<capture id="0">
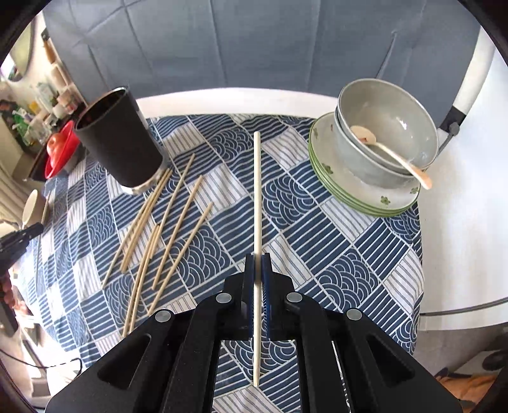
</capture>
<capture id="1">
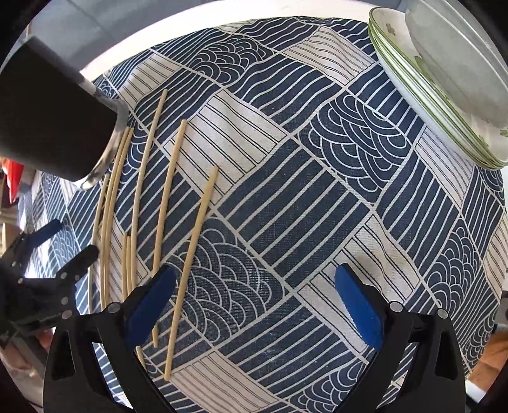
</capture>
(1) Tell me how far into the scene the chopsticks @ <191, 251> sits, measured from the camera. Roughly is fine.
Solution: 13 cm.
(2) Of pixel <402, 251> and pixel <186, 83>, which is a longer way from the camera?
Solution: Pixel <186, 83>.
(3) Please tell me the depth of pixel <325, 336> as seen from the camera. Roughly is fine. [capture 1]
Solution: 11 cm.
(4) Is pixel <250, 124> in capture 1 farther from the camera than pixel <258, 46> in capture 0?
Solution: No.
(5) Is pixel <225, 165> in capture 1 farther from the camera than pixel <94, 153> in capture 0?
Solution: No.
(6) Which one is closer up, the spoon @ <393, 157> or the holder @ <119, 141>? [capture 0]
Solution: The spoon.
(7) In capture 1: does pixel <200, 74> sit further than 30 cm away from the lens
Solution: No.
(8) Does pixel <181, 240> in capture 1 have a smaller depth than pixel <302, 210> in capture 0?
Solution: Yes.
